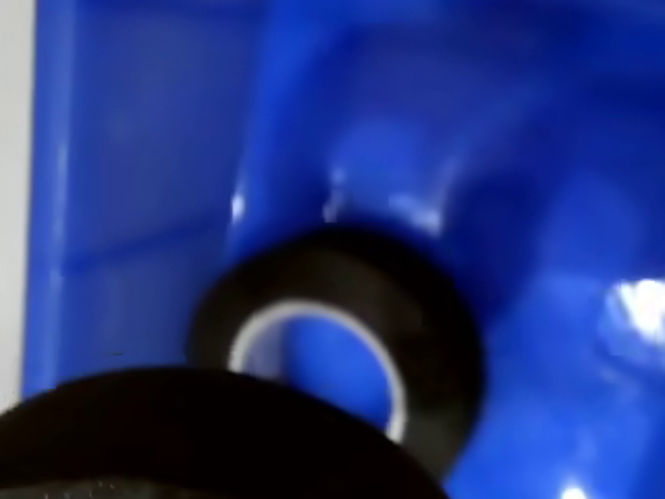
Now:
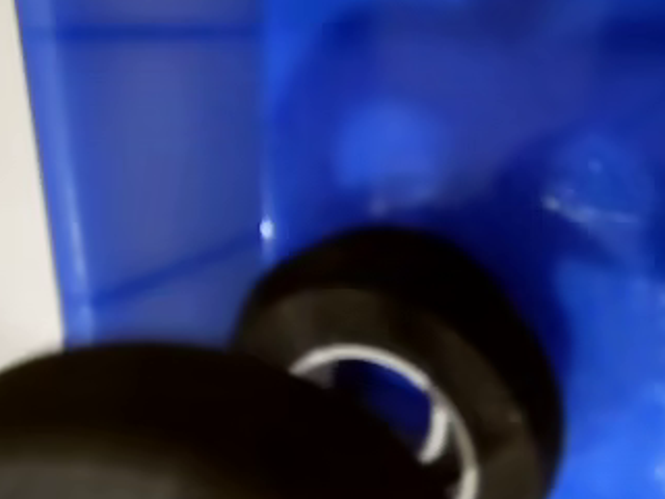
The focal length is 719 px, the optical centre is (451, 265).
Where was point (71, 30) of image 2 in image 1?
out of view
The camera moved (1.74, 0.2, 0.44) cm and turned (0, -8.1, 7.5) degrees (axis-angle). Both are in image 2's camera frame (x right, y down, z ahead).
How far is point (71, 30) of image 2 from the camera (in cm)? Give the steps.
Match in image 1: out of view, so can't triangulate
Depth by eye ≈ 12.4 cm
